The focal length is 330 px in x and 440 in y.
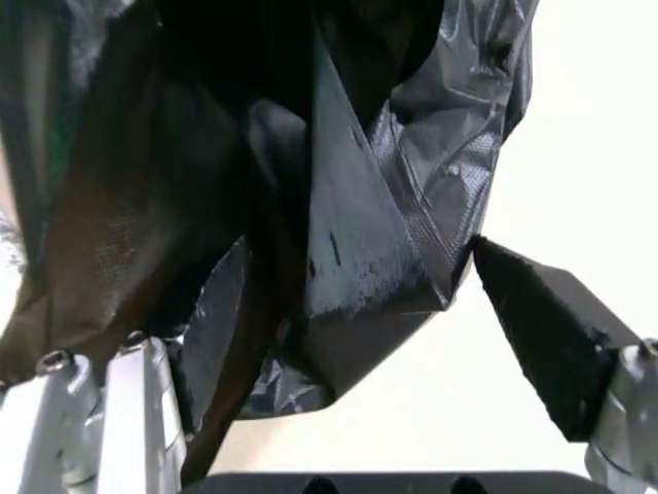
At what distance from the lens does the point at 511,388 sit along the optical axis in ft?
1.07

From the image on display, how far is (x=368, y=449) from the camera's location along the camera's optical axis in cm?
34.8

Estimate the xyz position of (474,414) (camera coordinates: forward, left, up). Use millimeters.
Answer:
(334, -150, -125)

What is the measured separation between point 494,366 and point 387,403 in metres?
0.11

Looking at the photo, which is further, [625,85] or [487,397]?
[487,397]

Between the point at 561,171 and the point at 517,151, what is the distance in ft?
0.13

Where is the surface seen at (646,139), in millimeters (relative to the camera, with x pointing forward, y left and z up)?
(264, -256, 65)

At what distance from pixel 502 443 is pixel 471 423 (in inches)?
1.54

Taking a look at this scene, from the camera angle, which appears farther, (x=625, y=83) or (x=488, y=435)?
(x=488, y=435)

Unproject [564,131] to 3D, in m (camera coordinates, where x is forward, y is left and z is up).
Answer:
(0.264, -0.192, 0.070)

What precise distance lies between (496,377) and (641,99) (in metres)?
0.21

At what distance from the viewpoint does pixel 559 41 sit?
0.814 feet

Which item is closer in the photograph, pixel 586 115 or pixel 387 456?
pixel 586 115

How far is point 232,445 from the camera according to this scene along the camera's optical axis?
1.144 ft

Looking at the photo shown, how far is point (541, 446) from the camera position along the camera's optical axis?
13.44 inches

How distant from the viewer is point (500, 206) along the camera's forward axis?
28.2cm

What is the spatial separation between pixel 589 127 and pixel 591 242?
7.5 centimetres

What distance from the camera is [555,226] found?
284 mm

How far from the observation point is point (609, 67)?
9.91 inches

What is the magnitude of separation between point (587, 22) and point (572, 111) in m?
0.05

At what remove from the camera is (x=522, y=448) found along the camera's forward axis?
343mm
